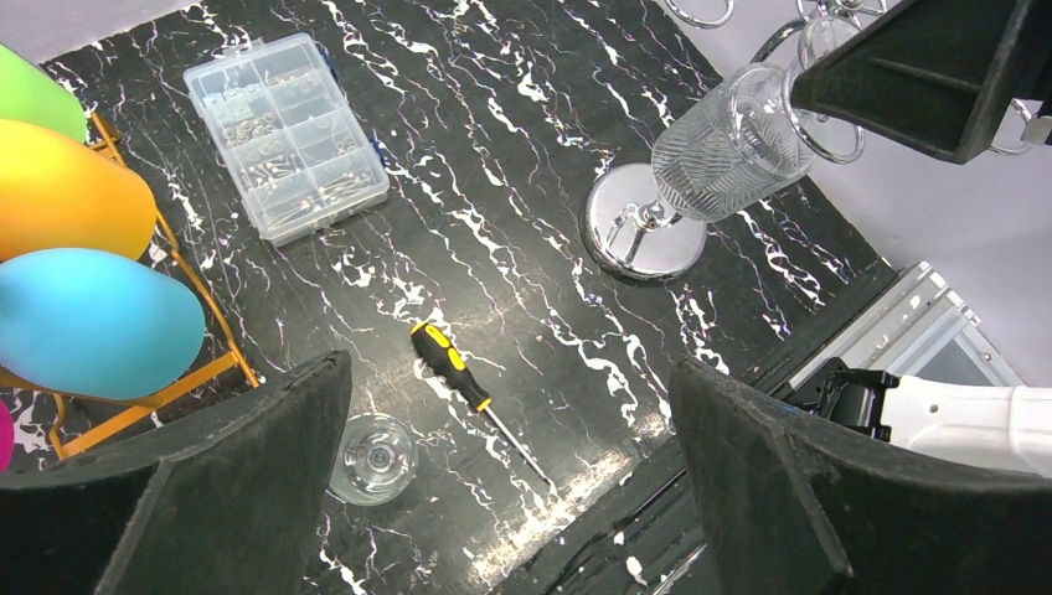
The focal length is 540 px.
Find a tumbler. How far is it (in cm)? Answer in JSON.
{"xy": [372, 459], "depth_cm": 40.0}
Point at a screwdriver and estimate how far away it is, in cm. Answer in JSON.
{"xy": [462, 374], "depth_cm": 51.8}
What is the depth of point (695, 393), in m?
0.129
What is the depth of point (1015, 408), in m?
0.354
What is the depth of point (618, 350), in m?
0.572
